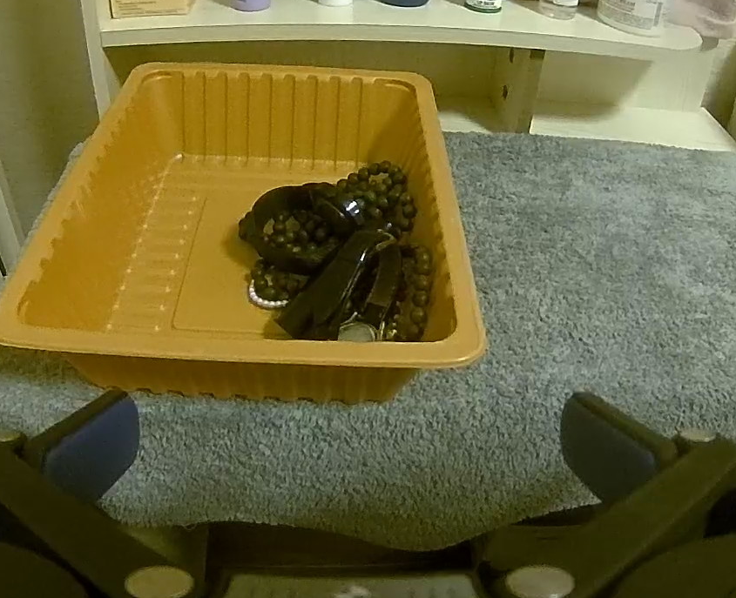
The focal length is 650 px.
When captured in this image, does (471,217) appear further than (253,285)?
Yes

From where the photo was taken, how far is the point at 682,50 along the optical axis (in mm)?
452

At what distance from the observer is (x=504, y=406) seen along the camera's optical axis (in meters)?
0.316

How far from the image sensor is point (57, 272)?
28.8 centimetres

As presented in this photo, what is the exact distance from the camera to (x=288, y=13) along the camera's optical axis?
17.56 inches

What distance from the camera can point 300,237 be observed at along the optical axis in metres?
0.356

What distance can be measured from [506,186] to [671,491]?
400 mm

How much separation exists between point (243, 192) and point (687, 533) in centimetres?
39.1

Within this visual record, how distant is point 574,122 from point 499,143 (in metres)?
0.110

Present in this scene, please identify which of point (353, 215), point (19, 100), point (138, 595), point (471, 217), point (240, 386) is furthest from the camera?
point (19, 100)

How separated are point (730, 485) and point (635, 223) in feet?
1.283

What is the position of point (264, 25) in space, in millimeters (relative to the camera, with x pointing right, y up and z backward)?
(-74, 194, -428)

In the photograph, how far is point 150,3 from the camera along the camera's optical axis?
1.402 ft

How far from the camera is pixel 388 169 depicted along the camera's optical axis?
0.387 metres

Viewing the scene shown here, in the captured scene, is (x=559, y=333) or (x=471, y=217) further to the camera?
(x=471, y=217)

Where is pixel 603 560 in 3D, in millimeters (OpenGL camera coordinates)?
(26, -29, -64)

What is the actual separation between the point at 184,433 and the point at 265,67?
0.867 ft

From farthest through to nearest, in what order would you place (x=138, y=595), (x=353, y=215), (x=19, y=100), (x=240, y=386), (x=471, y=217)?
(x=19, y=100) → (x=471, y=217) → (x=353, y=215) → (x=240, y=386) → (x=138, y=595)

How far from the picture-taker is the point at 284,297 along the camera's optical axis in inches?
13.80

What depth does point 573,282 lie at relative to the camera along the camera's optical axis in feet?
1.264

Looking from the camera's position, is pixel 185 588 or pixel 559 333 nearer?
pixel 185 588

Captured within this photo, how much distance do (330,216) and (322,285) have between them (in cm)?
5.0

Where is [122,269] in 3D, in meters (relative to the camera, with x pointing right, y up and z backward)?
(-0.143, 0.016, -0.360)
